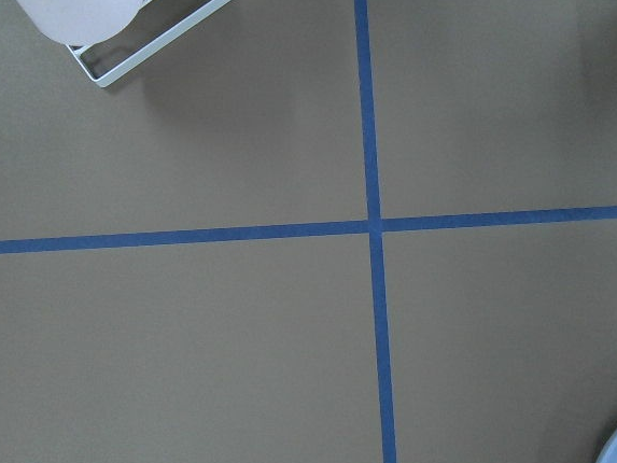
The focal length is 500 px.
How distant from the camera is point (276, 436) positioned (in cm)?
37.4

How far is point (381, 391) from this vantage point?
37.6 cm

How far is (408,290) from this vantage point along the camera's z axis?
1.248ft

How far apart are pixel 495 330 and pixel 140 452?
11.17 inches

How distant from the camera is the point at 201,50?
0.389 m

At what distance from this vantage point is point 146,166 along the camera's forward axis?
384 mm

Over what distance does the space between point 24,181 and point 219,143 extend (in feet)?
0.501

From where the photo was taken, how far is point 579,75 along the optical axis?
0.391 metres

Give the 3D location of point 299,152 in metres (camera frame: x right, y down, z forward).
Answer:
(-0.007, -0.061, 0.385)

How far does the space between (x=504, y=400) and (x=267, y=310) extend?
0.191 meters

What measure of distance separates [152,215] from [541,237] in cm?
29.7

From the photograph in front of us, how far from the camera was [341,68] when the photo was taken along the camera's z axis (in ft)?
1.277

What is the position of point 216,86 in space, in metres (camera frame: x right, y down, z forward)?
(-0.071, -0.112, 0.387)

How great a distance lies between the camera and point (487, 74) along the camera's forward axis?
1.280 feet

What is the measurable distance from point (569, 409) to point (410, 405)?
119 mm

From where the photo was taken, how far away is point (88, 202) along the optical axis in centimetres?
38.2

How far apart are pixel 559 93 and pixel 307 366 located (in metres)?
0.285

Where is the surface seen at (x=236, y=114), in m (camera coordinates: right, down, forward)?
(-0.056, -0.090, 0.386)
